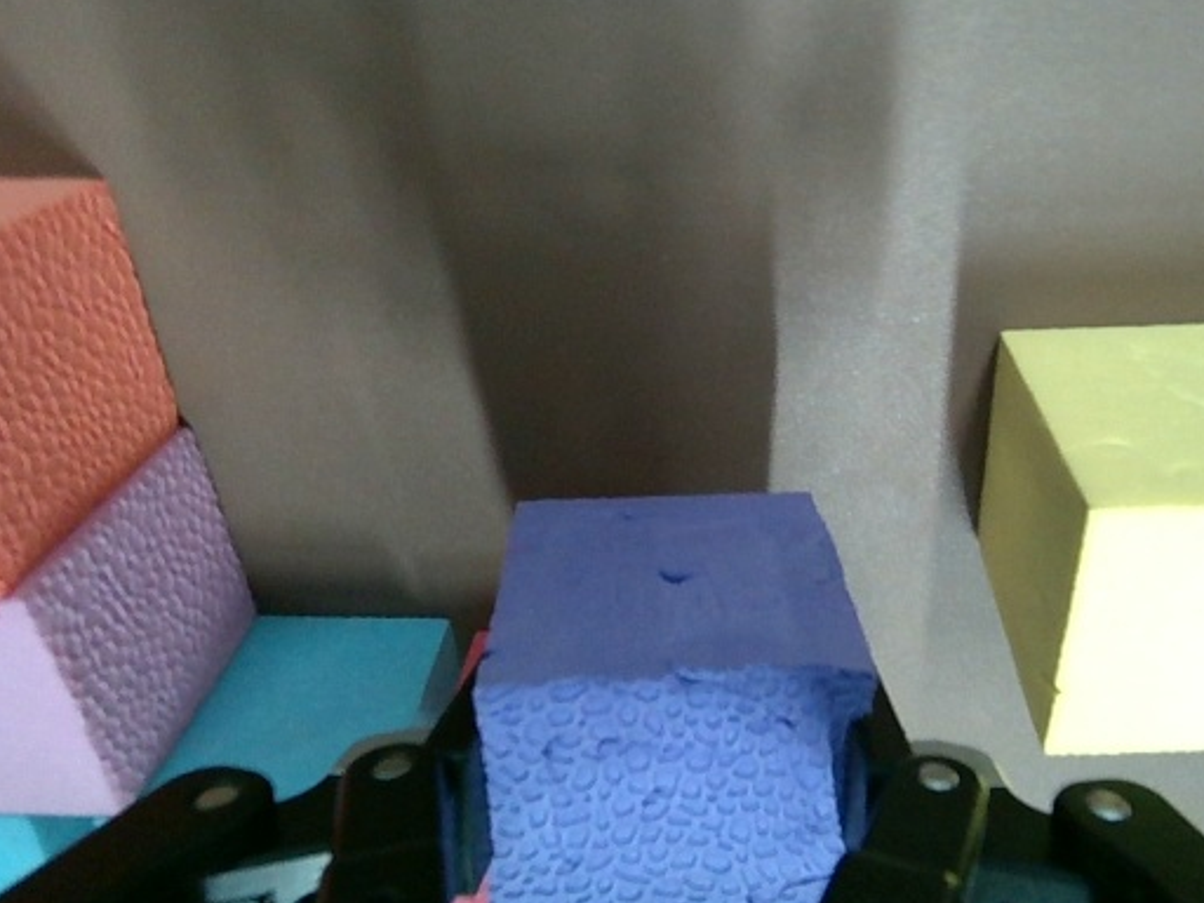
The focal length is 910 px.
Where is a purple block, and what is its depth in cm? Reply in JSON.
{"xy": [106, 647], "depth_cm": 18.4}
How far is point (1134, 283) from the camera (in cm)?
19.3
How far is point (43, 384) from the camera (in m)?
0.168
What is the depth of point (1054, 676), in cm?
16.4
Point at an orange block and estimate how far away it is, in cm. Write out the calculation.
Position in the image: (76, 393)
Opposite edges: (77, 179), (77, 523)
Size in pixels = 523 − 179 = 344 px
True size ≈ 6.8 cm
Distance from the camera = focal length × true size / size in pixels = 910 × 6.8 / 344 = 18.0 cm
